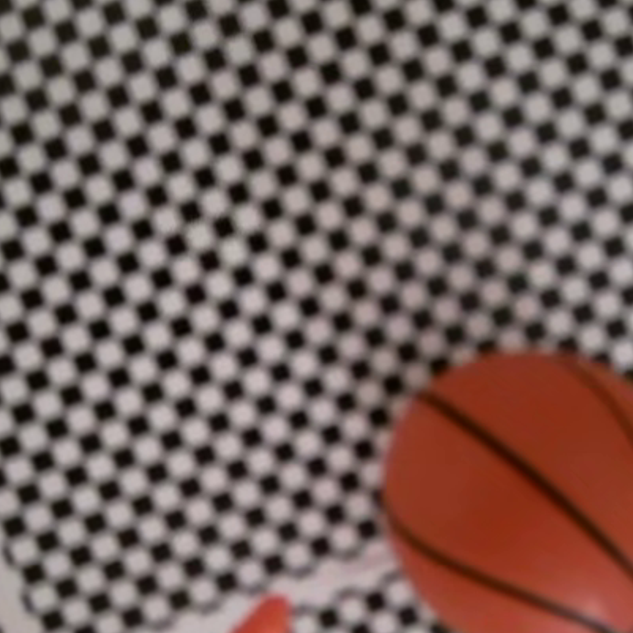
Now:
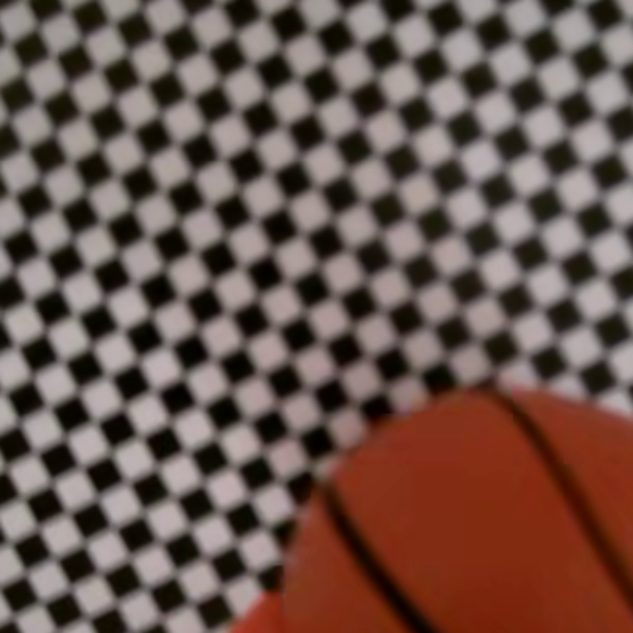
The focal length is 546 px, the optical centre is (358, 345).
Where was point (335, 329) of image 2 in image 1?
[414, 302]
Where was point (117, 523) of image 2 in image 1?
[234, 427]
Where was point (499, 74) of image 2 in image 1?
[560, 130]
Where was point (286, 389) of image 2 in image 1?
[372, 342]
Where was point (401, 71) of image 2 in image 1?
[489, 117]
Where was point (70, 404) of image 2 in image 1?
[208, 334]
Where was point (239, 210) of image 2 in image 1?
[354, 205]
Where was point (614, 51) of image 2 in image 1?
out of view
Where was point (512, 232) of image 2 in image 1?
[553, 248]
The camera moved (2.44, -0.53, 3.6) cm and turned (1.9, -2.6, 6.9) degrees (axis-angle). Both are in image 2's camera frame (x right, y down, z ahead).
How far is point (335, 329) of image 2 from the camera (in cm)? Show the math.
Same point in image 1: (414, 302)
Lens distortion: small
With the camera's turn undone = (414, 302) rotated by (-1.9, 2.6, -6.9) degrees = (434, 312)
Shift in x = 434 - 335 = 99 px
Pixels from centre = 434 - 358 = 76 px
Depth = (focal length * move right - pixels from centre * move ahead) / shift = (546 * 2.44 - 76 * 3.6) / 99 = (1332.24 - 273.6) / 99 = 1058.64 / 99 = 10.7 cm
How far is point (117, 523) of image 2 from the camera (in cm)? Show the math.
Same point in image 1: (234, 427)
Lens distortion: small
With the camera's turn undone = (234, 427) rotated by (-1.9, 2.6, -6.9) degrees = (271, 458)
Shift in x = 271 - 117 = 154 px
Pixels from centre = 271 - 358 = -87 px
Depth = (focal length * move right - pixels from centre * move ahead) / shift = (546 * 2.44 - (-87) * 3.6) / 154 = (1332.24 - (-313.2)) / 154 = 1645.44 / 154 = 10.7 cm
